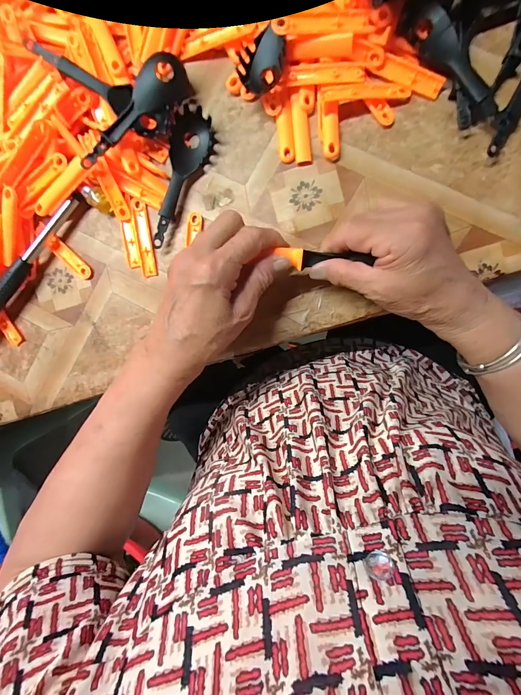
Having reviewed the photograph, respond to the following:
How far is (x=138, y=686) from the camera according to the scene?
0.15 metres

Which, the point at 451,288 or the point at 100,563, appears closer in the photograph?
the point at 451,288

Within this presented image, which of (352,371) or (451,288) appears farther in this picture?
(352,371)

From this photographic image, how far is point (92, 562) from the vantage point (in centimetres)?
24.7

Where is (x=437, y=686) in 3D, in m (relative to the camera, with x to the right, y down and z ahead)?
(0.065, 0.125, 0.116)

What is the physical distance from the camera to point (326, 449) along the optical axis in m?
0.22

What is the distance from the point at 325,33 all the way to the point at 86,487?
41.3 centimetres

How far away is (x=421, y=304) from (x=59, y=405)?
0.37m

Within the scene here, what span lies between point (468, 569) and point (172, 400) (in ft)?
0.68

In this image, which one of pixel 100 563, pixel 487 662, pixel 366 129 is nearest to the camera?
pixel 487 662

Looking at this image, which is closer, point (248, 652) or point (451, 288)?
point (248, 652)

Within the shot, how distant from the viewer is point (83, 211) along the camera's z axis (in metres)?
0.32

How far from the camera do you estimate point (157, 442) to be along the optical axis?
0.910 ft

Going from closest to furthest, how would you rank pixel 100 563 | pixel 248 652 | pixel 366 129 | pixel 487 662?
1. pixel 487 662
2. pixel 248 652
3. pixel 100 563
4. pixel 366 129

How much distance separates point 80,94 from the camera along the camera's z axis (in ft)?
0.94

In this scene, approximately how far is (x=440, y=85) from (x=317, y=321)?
0.22m

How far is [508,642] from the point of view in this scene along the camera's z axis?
0.405ft

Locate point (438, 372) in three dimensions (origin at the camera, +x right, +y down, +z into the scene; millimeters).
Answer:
(231, 32, 407)

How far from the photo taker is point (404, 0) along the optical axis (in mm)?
246

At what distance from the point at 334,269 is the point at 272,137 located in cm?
14.6

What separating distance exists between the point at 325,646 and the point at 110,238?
1.163 ft

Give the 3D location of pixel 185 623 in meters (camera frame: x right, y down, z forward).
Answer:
(-0.039, 0.141, 0.161)

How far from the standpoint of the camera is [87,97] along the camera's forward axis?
0.950 ft
